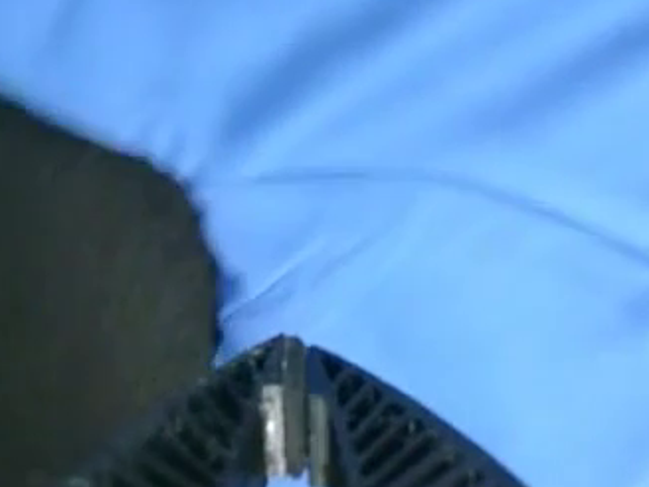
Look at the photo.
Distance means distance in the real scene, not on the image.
Input: Tell me how far it is between the point at column 365, row 212 and the point at column 410, row 123.
Output: 2.3cm
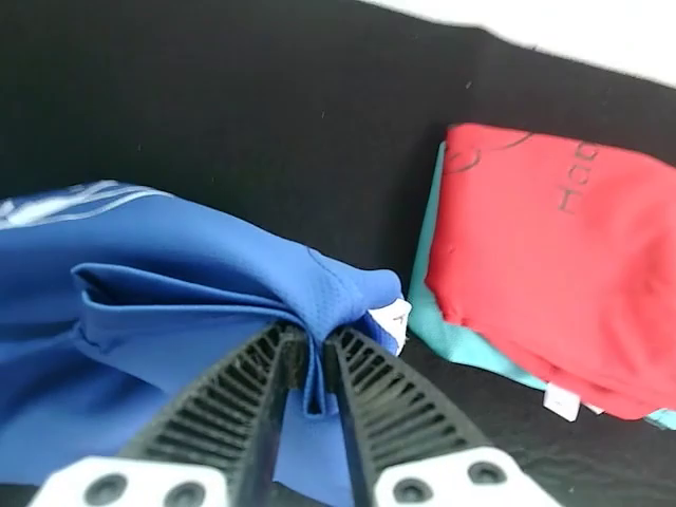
Input: Tell me how far it is between the point at column 536, row 237 and the point at column 418, row 242.
Output: 7.1cm
